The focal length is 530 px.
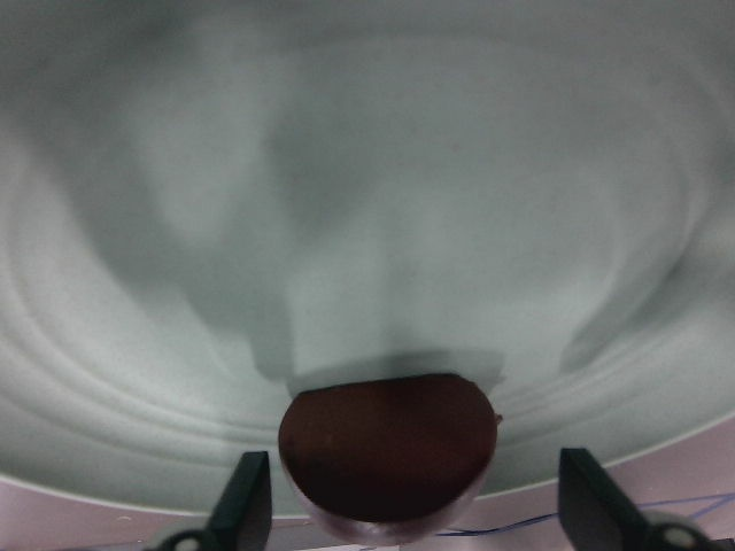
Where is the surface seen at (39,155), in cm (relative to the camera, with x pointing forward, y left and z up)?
(7.9, 5.0, 1.8)

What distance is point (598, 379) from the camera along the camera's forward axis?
0.161 metres

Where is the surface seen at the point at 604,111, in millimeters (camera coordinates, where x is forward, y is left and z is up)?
(85, -37, 26)

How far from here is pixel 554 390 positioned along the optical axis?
6.66 inches

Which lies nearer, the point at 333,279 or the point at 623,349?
the point at 333,279

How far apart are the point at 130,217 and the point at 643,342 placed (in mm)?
132

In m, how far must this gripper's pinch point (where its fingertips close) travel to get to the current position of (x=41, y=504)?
0.184

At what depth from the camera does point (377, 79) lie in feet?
0.251

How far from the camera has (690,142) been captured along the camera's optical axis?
0.091 m

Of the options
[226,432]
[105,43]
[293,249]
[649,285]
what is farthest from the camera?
[226,432]

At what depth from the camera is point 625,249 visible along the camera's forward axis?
0.381 ft

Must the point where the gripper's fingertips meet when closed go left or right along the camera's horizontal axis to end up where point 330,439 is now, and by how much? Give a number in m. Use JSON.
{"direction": "left", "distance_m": 0.024}

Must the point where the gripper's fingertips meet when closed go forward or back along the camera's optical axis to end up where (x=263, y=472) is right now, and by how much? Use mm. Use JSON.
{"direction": "back", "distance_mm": 20}

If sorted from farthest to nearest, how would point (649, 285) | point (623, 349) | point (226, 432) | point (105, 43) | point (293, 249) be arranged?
point (226, 432) → point (623, 349) → point (649, 285) → point (293, 249) → point (105, 43)

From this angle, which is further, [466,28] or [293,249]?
[293,249]

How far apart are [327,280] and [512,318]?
0.051m

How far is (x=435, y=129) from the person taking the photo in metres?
0.085

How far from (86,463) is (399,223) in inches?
4.41

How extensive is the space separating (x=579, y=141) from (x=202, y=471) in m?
0.149

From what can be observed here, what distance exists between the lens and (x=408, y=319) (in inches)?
5.18

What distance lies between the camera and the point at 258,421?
17.3cm

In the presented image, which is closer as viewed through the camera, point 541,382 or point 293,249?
point 293,249

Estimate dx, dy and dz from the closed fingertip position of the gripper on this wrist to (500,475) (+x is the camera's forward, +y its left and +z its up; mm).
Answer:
(24, -32, -11)

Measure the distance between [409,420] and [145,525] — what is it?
212mm

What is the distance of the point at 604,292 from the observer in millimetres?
130

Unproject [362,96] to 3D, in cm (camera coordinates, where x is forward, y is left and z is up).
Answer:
(7.9, 0.2, 2.6)

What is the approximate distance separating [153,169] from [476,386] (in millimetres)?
109
